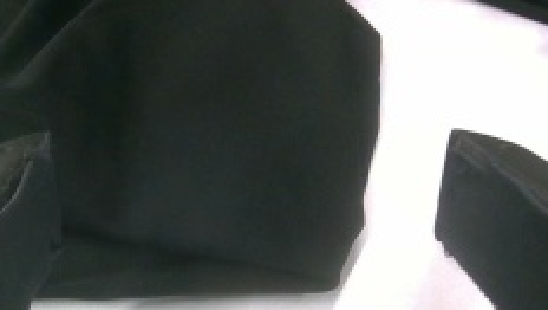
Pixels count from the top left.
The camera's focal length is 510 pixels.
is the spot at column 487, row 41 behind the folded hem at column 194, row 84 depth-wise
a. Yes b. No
a
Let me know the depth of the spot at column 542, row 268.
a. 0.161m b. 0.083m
b
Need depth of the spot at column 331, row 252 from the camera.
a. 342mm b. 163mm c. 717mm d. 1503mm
b
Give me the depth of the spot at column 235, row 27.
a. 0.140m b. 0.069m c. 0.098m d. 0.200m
d
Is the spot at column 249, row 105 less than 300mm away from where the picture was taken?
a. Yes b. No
a
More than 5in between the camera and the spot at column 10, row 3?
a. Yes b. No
a
